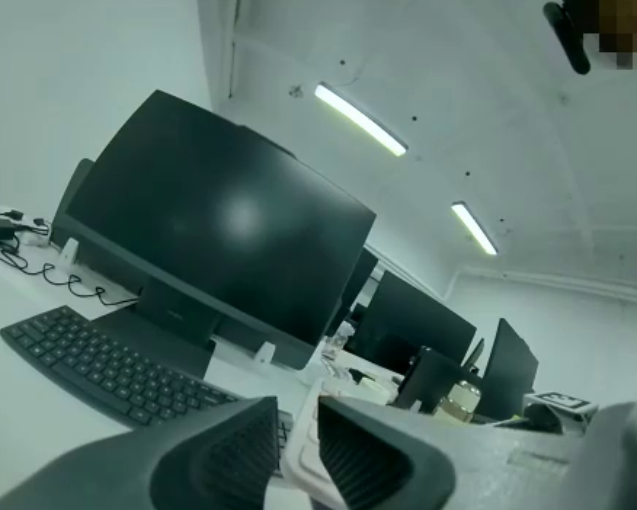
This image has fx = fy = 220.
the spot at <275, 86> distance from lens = 266.0 cm
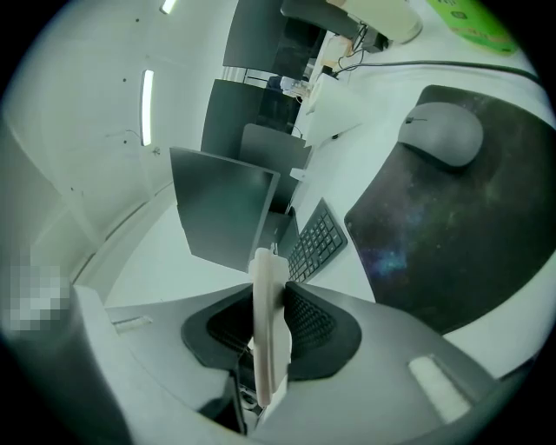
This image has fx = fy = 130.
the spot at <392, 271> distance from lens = 11.5 cm
